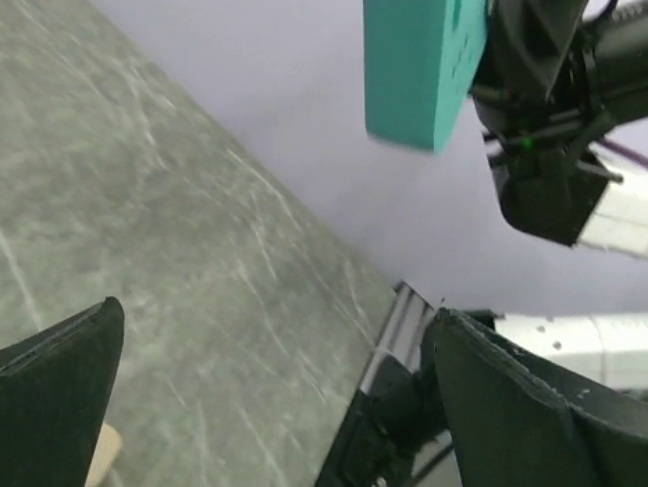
Query: what is distance of the surface at 371,102 to the camera
Result: around 0.215 m
Query: what is distance of the surface at 549,251 to the camera
Result: around 0.731 m
Query: what is distance of the surface at 537,53 to the camera
Result: around 0.267 m
